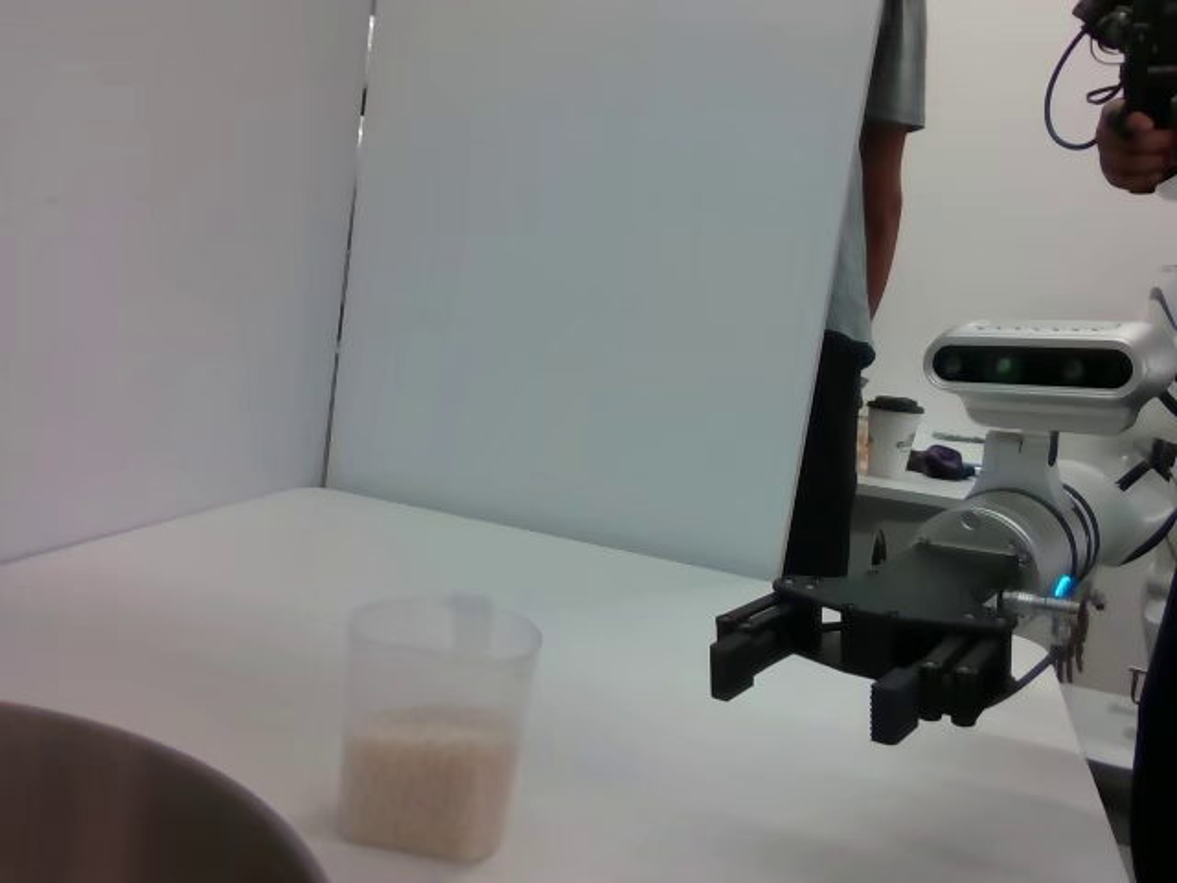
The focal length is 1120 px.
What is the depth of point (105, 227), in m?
0.675
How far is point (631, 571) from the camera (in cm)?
83.2
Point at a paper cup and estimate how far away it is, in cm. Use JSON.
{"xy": [896, 436], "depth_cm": 209.3}
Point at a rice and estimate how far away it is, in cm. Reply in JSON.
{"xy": [427, 782], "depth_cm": 38.9}
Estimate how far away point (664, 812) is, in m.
0.458
